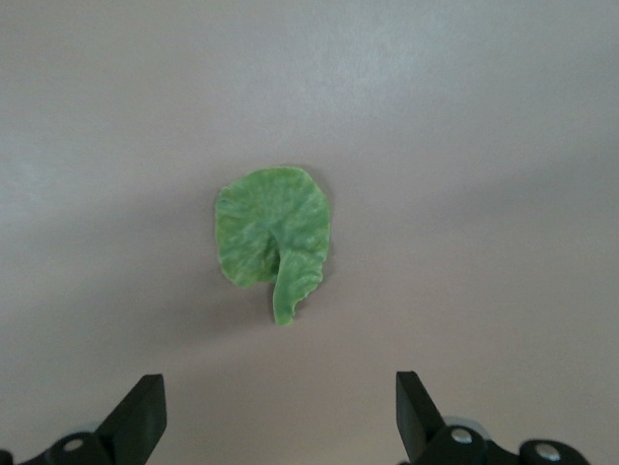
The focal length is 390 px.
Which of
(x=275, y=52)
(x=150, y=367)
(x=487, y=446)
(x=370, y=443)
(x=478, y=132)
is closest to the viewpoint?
(x=487, y=446)

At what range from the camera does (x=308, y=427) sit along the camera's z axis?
415 mm

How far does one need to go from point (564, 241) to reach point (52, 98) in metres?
0.476

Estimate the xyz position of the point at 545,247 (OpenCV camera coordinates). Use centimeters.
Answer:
(22.5, 1.4, 37.3)

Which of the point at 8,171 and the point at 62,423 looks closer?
the point at 8,171

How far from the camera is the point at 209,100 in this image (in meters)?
0.330

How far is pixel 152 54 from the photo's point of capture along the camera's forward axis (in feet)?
1.048

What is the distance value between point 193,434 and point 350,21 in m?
0.426

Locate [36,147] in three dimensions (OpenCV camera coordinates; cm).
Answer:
(-23.6, -7.3, 33.5)

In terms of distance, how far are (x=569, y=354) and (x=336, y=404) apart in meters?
0.248

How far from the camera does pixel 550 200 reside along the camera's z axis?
14.23 inches

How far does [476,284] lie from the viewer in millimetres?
381

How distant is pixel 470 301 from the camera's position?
0.385 metres

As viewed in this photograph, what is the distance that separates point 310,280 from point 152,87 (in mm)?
214

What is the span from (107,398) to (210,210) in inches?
8.98

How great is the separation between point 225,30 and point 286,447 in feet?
1.347

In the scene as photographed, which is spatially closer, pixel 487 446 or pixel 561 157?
pixel 487 446

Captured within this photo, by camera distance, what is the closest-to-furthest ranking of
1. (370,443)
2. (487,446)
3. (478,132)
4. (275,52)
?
(487,446), (275,52), (478,132), (370,443)

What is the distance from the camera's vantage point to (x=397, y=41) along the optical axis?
32.3 centimetres

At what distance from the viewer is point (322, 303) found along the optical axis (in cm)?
38.0

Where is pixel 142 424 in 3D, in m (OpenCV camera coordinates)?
(-0.055, 0.063, 0.128)

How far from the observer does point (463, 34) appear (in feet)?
1.061

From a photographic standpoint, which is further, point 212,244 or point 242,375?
point 242,375
